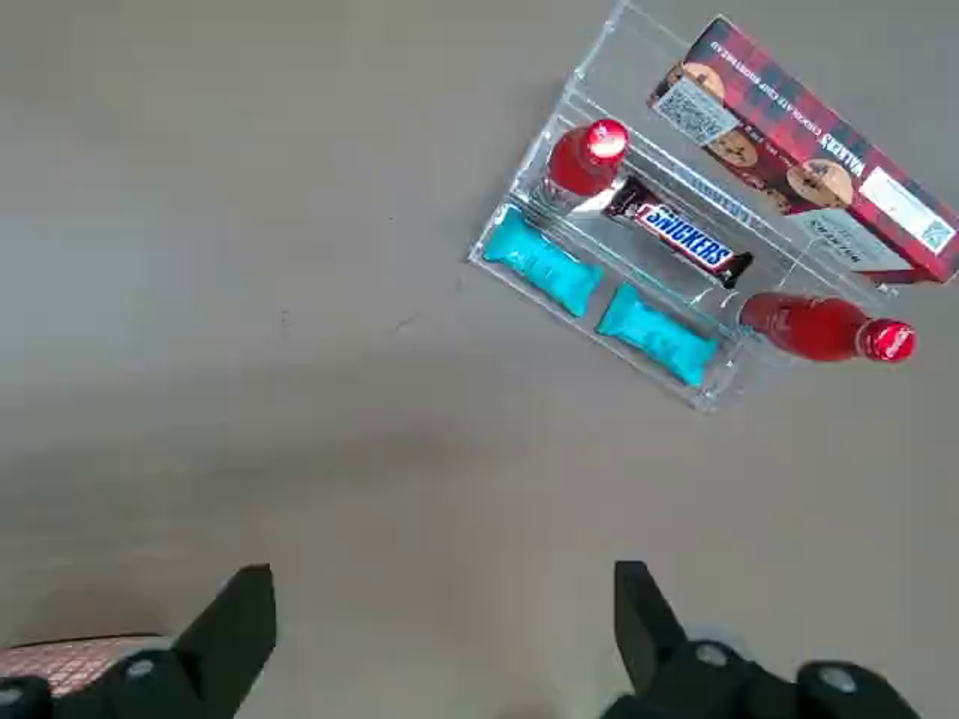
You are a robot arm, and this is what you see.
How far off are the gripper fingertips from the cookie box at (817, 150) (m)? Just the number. 0.379
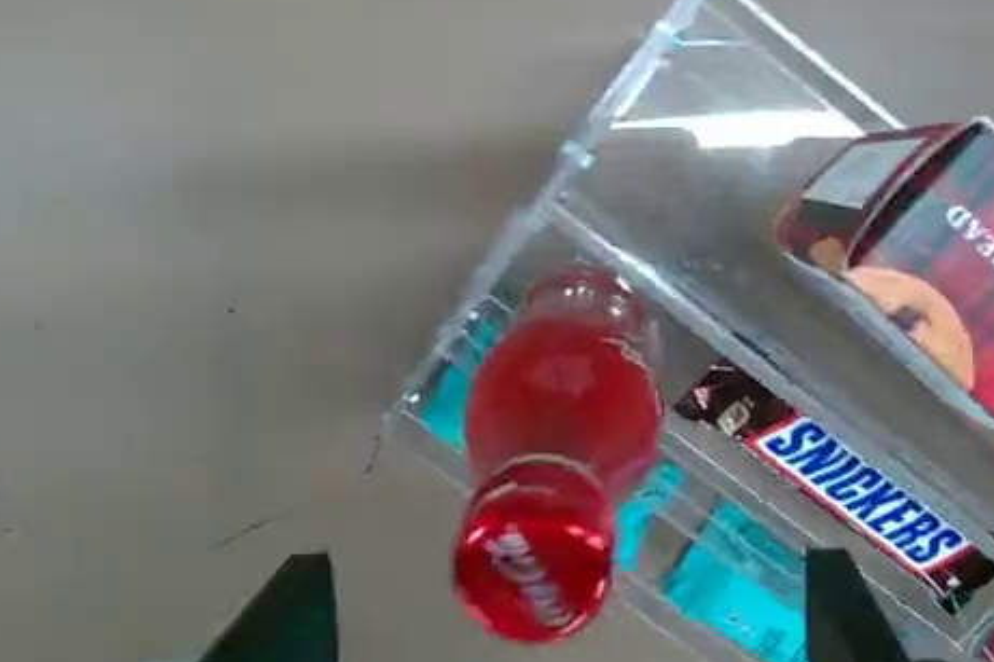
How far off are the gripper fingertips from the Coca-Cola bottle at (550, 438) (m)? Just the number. 0.032
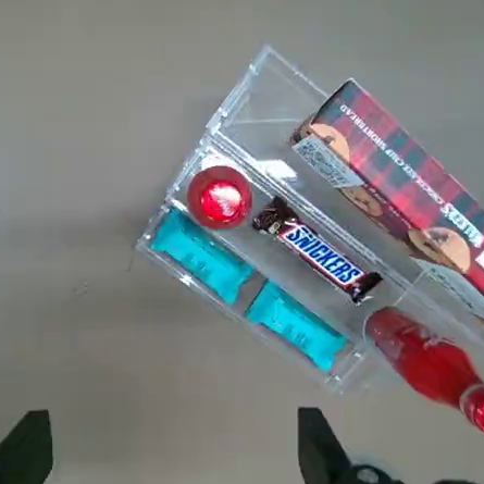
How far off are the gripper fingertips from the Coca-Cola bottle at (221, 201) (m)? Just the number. 0.139
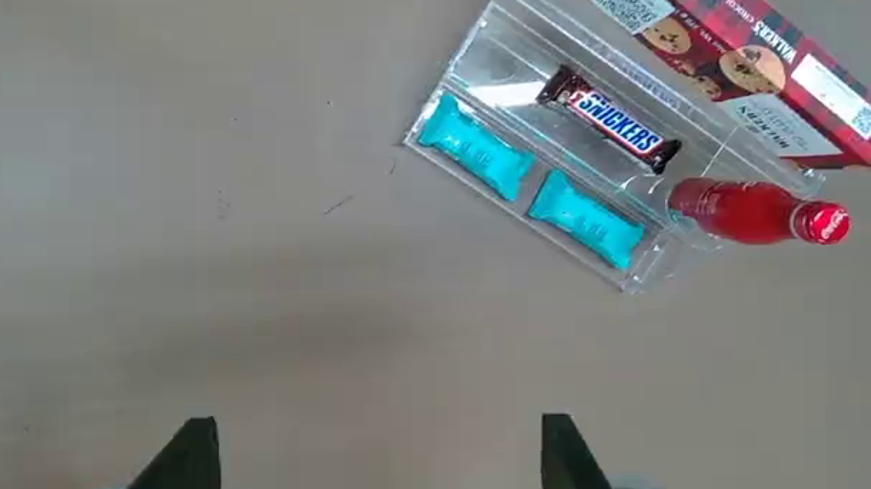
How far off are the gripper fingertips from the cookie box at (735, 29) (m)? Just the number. 0.368
